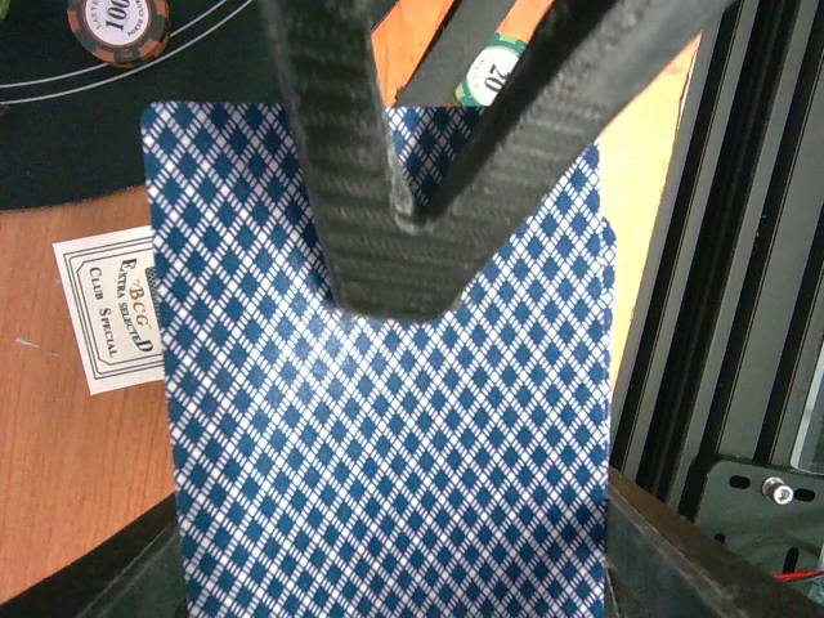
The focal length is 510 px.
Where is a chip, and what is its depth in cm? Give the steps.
Pixel: (124, 32)
Opposite edges: (75, 34), (169, 34)
Apparent span = 169 - 75 = 94 px
Actual span ≈ 3.8 cm
Depth = focal length · actual span / apparent span = 510 · 3.8 / 94 = 20.6 cm
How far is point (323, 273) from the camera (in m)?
0.07
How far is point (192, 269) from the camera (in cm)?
6.4
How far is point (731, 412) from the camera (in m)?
0.25
